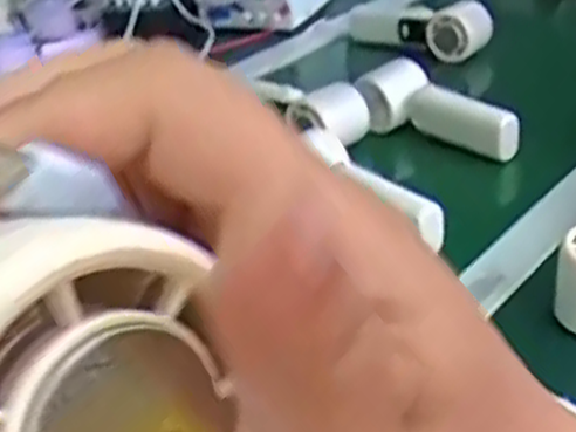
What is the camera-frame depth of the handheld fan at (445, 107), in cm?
83.6
